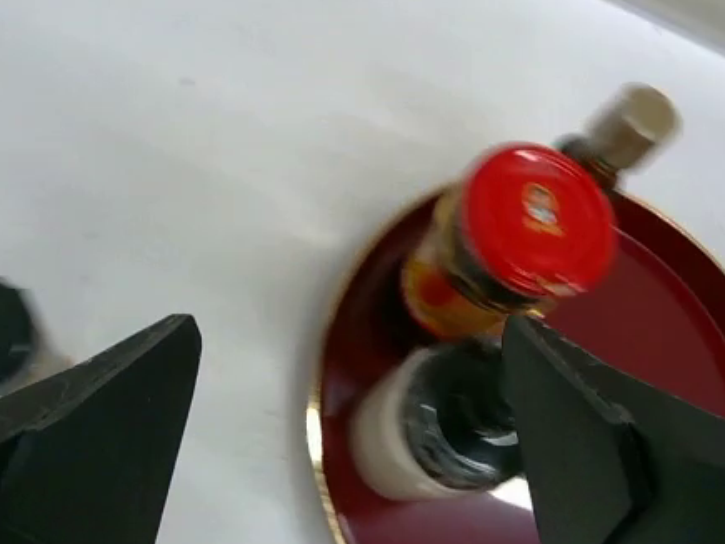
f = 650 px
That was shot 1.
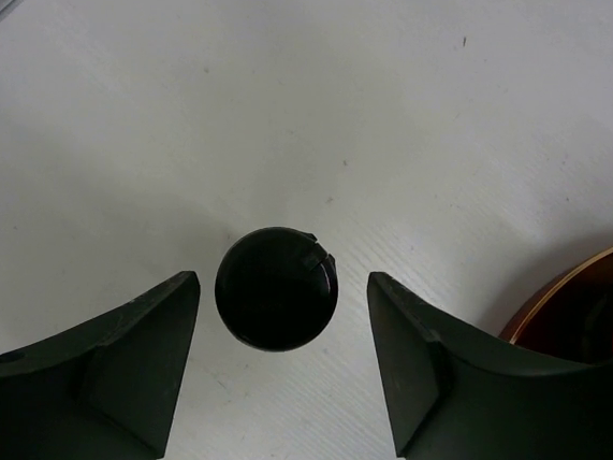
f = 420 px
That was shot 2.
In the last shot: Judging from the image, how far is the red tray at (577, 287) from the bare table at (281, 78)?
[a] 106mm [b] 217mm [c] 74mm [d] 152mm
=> b
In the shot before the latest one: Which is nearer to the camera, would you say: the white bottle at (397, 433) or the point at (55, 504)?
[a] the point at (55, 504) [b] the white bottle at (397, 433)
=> a
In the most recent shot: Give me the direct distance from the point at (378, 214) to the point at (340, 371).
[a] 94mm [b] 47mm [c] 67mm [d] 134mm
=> a
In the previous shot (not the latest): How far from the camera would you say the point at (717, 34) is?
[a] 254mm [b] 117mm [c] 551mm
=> c
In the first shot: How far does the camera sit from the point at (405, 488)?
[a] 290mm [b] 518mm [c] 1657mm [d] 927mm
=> a
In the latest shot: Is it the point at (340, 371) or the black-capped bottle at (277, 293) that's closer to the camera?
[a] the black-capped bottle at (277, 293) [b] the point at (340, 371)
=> a
